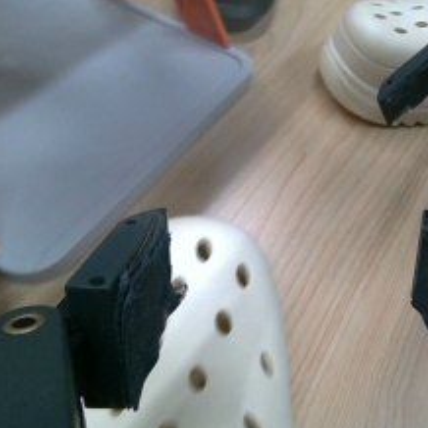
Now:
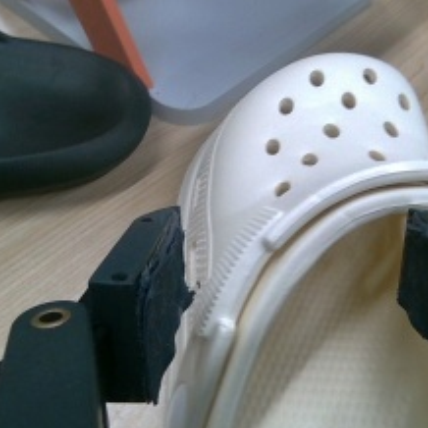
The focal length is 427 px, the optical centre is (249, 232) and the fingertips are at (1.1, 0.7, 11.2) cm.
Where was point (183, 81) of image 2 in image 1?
[30, 235]
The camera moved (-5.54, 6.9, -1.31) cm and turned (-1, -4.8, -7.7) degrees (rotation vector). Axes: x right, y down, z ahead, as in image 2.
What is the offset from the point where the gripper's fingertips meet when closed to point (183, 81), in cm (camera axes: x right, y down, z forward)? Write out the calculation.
Match in image 1: (30, 235)
Lens distortion: small
Corrected for the turn = (30, 235) rotated by (1, 4.8, 7.7) degrees = (75, 202)
Shift in y = 202 - 81 = 121 px
Pixels from centre = 202 - 232 = -30 px
Depth = (focal length * move down - pixels from centre * move ahead) / shift = (427 * 6.9 - (-30) * (-1.31)) / 121 = (2946.3 - 39.3) / 121 = 2907 / 121 = 24.0 cm
Right of the camera = (x - centre x) * depth / focal length = (183 - 249) * 24.0 / 427 = -3.7 cm
Down from the camera = (y - centre y) * depth / focal length = (81 - 232) * 24.0 / 427 = -8.5 cm
Offset = (right, down, depth) - fingertips = (-3.7, -8.5, 24.0) - (1.1, 0.7, 11.2) = (-4.8, -9.2, 12.8) cm
Would closing now pinch that exact spot? no
